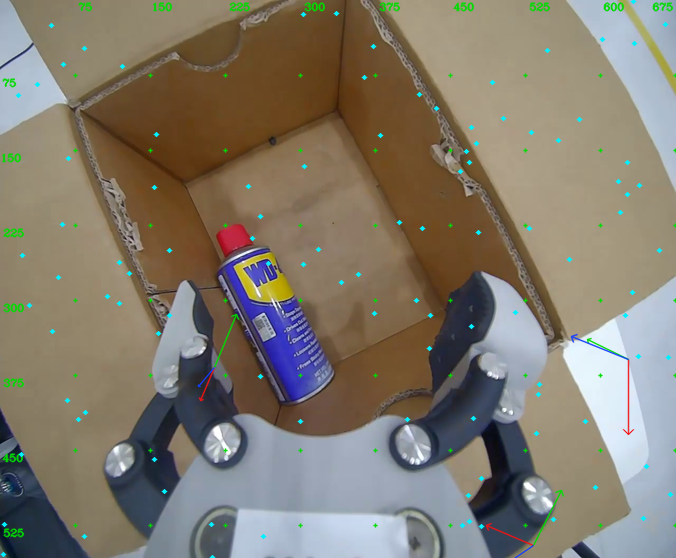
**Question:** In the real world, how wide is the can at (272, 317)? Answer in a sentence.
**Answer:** The real-world width of the can at (272, 317) is close to 6.1 centimetres.

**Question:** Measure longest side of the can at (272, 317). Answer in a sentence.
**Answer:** Measured along its longest side, the can at (272, 317) is about 19.5 centimetres.

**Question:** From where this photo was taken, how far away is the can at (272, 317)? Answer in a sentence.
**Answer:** The can at (272, 317) sits 24.8 centimetres from the camera.

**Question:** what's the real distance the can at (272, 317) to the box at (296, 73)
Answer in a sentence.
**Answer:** The distance from the can at (272, 317) to the box at (296, 73) is 23.9 centimetres.

